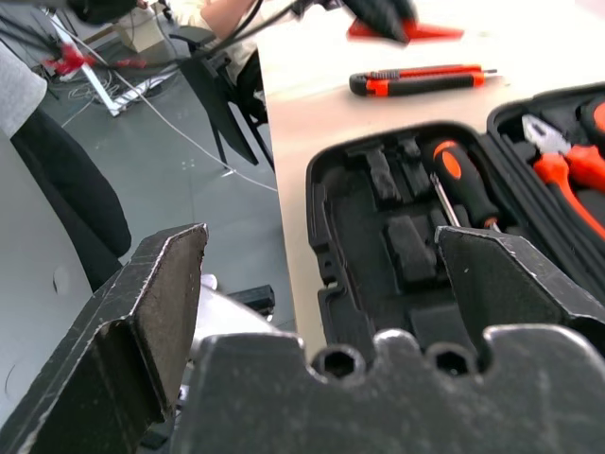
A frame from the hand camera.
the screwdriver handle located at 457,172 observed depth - 27 centimetres
